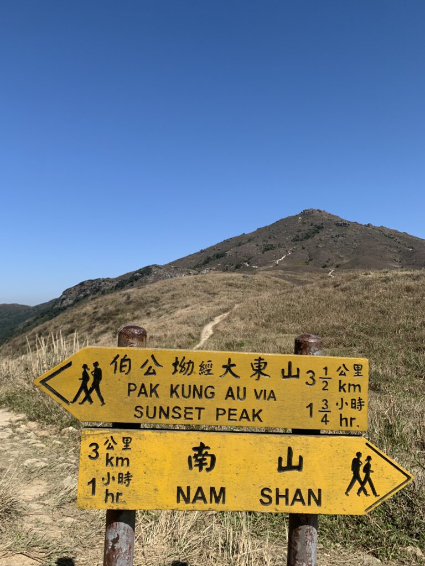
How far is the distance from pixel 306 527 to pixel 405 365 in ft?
25.2

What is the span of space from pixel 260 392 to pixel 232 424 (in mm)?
231

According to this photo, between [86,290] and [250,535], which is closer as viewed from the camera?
[250,535]

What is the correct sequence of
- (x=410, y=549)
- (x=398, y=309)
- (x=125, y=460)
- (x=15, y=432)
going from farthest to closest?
(x=398, y=309), (x=15, y=432), (x=410, y=549), (x=125, y=460)

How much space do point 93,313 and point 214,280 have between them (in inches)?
481

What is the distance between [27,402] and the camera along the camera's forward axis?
20.8 feet

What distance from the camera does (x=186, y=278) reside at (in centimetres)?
4075

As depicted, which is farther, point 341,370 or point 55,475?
point 55,475

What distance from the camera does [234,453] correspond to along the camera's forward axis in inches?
80.0

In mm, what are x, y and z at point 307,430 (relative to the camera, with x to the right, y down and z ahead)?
(541, 839, 2117)

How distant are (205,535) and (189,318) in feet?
60.5

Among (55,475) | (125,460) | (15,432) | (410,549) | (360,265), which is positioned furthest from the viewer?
(360,265)

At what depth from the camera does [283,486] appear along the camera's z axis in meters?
2.02

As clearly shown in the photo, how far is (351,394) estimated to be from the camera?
2102mm

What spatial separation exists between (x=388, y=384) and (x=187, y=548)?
18.9 feet

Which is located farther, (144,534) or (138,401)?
(144,534)

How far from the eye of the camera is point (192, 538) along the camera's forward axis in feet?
9.89

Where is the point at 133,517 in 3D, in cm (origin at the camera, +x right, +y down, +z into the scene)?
(-45, 134, 213)

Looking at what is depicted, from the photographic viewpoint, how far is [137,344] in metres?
2.20

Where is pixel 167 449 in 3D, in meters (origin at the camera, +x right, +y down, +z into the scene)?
(-0.24, 0.90, 2.02)

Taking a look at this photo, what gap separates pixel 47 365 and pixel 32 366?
0.94ft

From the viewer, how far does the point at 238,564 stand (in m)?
2.64

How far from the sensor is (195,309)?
80.4 ft
